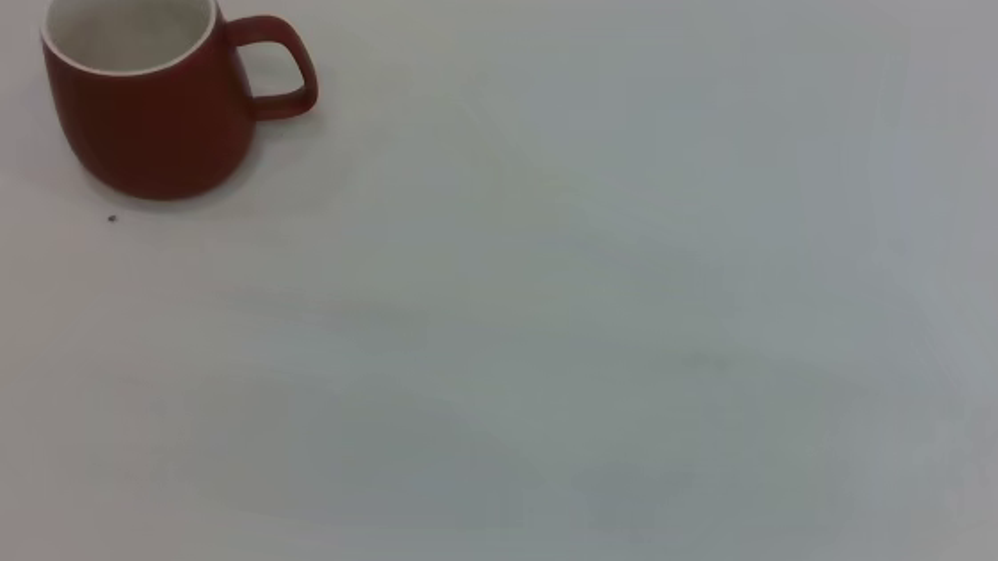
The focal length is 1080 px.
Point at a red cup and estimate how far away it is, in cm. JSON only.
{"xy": [155, 107], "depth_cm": 50.6}
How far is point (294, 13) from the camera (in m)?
0.65
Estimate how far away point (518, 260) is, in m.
0.57
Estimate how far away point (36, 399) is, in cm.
50.7
